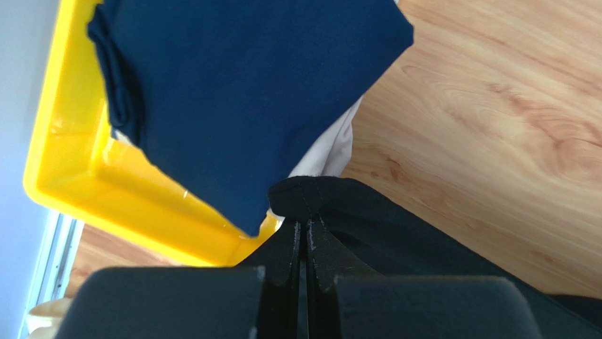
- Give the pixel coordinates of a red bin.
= not visible
- The navy t-shirt @ (240, 91) and the surface at (362, 79): distance in inches? Just the number.
= 3.3
- Find a yellow bin. Give the pixel, then the depth in inches.
= (105, 191), 12.6 inches
- If I'm looking through this camera, how far away is the surface at (252, 33) in inches? Just the number.
= 8.5
